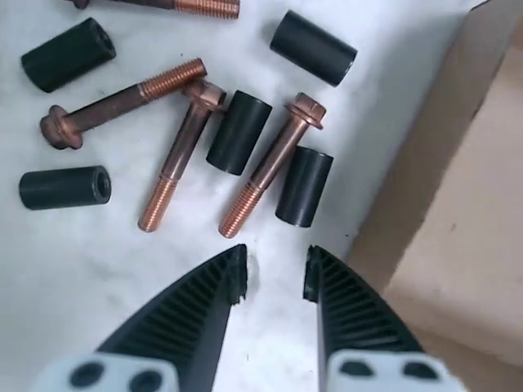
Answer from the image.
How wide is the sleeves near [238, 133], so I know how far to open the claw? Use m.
0.017 m.
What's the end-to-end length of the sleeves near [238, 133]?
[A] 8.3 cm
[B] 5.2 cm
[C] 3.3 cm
C
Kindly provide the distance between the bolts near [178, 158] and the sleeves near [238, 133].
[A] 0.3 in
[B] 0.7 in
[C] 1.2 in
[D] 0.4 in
C
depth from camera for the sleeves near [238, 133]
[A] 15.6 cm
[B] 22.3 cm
A
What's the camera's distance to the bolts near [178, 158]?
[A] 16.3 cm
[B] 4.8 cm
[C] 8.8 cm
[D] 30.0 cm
A
